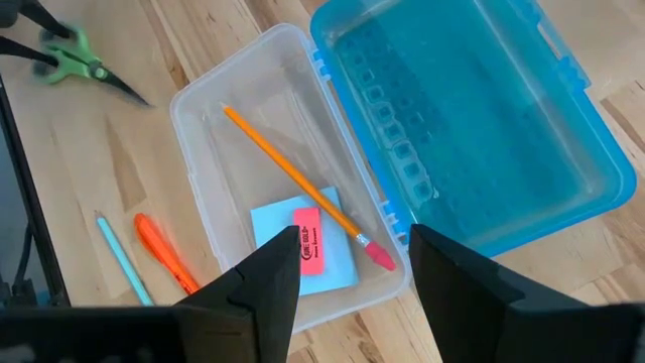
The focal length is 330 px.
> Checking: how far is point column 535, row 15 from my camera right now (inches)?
8.4 in
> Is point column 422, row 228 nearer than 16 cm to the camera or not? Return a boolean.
true
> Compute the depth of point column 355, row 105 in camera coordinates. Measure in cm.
26.3 cm
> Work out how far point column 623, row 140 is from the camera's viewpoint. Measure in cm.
21.7 cm
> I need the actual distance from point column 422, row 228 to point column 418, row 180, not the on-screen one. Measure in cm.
15.5 cm
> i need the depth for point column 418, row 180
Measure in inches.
9.9 in
